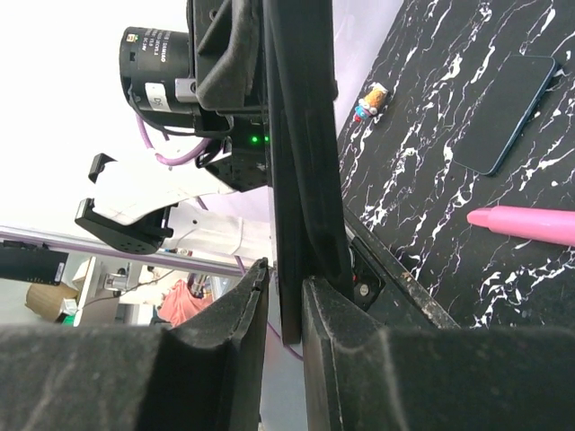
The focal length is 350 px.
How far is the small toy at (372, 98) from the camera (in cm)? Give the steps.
True size ~ 7.3 cm
Edge pixels: (360, 120), (380, 85)
Apparent size = sqrt((380 - 360)**2 + (120 - 85)**2) = 40 px
Depth = focal length * true size / apparent size = 350 * 7.3 / 40 = 63.9 cm
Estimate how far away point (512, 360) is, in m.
0.032
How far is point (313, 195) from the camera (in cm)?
11.3
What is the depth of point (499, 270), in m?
0.404
